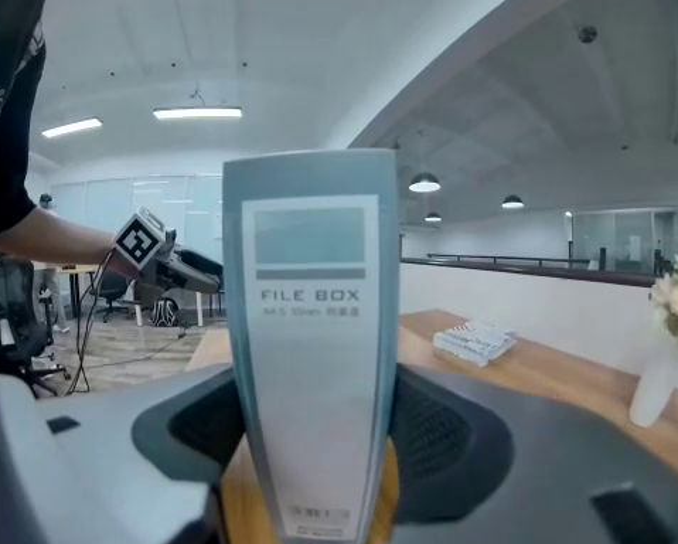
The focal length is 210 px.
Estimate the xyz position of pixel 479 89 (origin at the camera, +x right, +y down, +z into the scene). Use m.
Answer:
(2.230, -2.703, 2.317)

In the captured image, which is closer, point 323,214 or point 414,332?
point 323,214

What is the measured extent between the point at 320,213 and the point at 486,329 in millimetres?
784

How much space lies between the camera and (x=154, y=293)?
0.946 feet

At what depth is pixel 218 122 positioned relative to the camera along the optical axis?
9.450 ft

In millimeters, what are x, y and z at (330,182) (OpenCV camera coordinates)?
(-2, -26, 59)

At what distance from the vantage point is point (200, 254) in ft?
1.24

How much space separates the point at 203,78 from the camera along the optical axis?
2014mm

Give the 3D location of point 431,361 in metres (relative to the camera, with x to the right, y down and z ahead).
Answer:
(0.243, 0.236, 0.527)

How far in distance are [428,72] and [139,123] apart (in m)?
4.55

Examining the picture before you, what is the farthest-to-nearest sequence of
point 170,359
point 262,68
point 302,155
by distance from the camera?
point 262,68
point 170,359
point 302,155

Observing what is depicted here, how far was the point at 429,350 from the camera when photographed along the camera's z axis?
1.949ft

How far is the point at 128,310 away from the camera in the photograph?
2661 millimetres

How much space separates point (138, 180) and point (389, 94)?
4.18m

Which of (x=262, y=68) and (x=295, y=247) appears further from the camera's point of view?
(x=262, y=68)

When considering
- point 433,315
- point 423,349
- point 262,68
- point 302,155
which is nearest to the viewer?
point 302,155

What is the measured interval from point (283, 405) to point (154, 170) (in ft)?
15.03

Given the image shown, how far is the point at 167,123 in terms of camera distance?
2.52m

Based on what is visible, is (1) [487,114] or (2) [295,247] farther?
(1) [487,114]

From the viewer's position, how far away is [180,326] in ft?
8.49

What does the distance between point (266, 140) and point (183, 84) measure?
1.71 metres

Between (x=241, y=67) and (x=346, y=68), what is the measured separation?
5.012ft

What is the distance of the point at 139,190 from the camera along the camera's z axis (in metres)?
2.68
